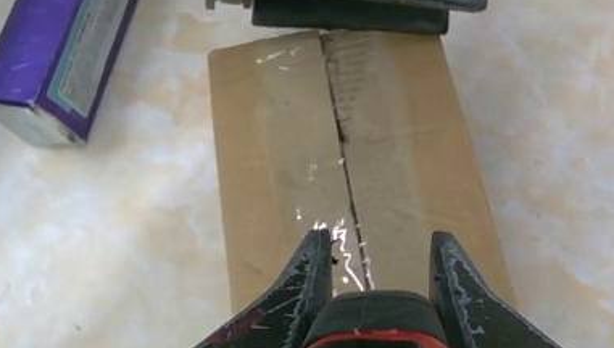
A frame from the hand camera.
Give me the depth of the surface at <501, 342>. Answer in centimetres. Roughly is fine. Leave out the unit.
9
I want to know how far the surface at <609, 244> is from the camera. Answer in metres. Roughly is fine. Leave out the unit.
0.35
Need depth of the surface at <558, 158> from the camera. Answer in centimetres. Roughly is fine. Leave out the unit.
37
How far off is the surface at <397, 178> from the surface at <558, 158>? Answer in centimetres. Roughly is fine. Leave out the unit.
16
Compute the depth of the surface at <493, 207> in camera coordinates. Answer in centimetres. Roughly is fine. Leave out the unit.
37
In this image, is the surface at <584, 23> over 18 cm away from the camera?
Yes.
